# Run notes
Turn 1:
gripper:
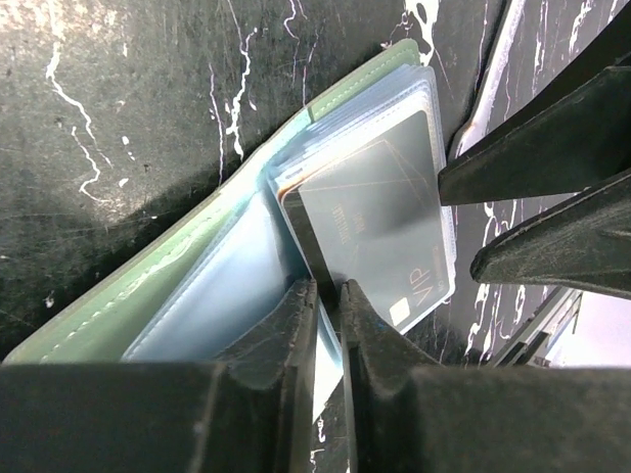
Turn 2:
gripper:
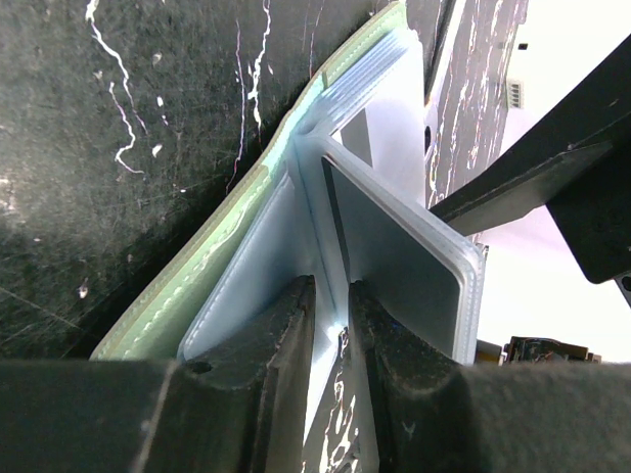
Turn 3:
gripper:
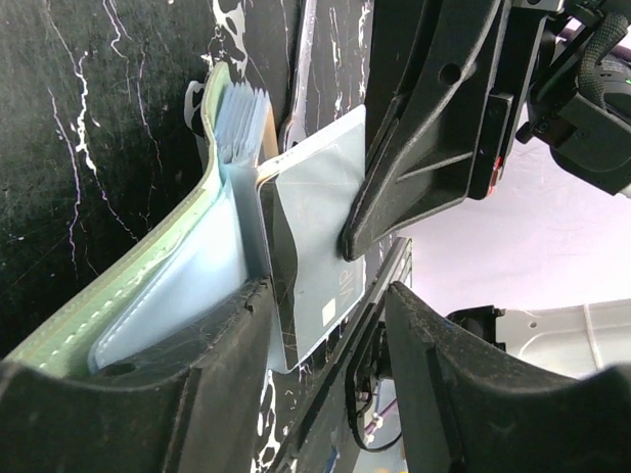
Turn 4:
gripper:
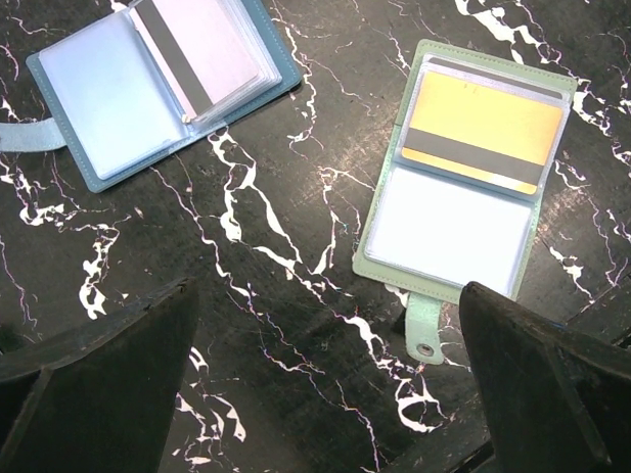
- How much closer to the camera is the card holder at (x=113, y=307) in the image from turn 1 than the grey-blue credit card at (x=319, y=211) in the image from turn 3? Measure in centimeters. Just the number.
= 5.4
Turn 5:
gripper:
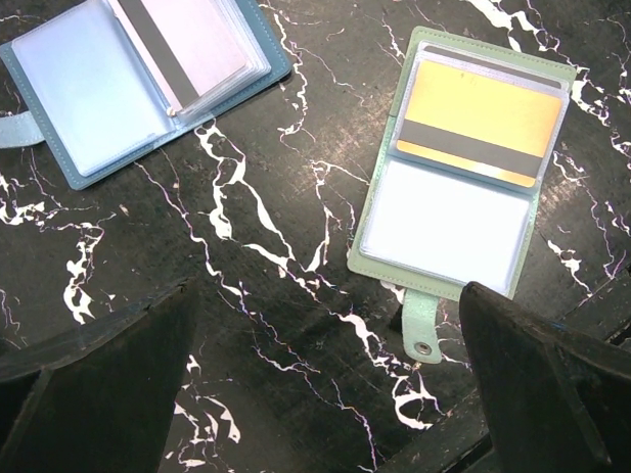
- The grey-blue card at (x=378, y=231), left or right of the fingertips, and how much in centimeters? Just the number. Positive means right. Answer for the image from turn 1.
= 1.7
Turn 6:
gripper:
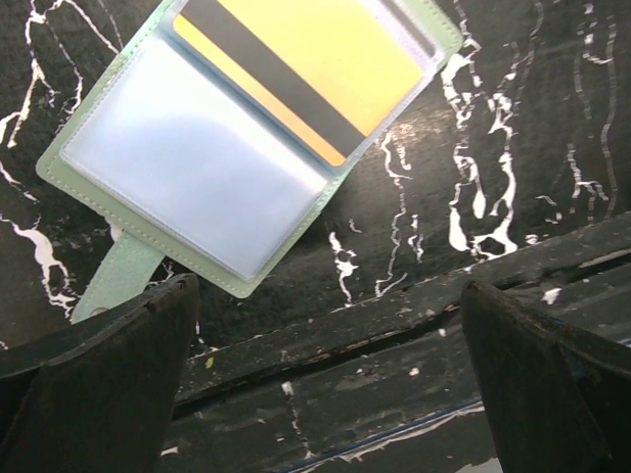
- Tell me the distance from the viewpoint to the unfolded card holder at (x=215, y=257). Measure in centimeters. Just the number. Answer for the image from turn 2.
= 9.1
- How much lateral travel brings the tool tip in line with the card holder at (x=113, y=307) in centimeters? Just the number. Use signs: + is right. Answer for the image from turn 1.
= -4.6
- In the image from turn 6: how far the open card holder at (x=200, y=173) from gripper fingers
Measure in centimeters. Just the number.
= 7.7
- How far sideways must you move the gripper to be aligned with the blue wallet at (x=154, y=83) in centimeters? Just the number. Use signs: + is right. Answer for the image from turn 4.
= -11.5
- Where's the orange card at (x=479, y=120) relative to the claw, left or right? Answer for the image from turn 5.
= right
